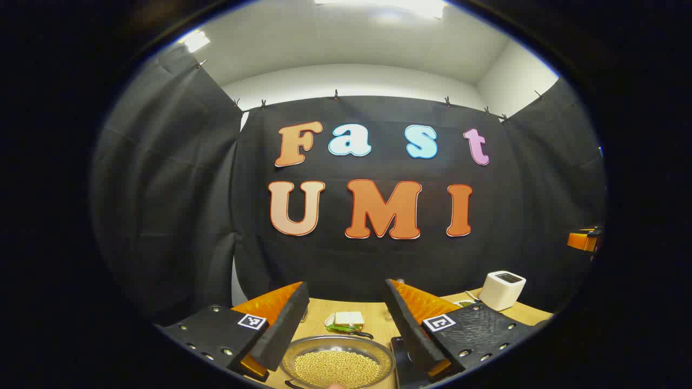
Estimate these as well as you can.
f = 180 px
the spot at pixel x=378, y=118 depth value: 90.8 centimetres
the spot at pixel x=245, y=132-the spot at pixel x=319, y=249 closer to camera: the spot at pixel x=319, y=249
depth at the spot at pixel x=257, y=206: 95.0 centimetres
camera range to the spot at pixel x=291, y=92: 115.1 centimetres
